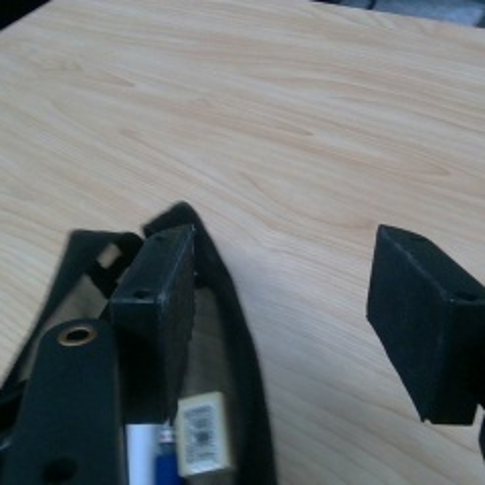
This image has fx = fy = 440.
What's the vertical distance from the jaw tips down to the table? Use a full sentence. The fingertips are 4.6in off the table.
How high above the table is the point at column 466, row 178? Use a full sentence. Relative to the table, the height of the point at column 466, row 178 is 0.0in.
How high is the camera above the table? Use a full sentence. The camera is 8.4in above the table.
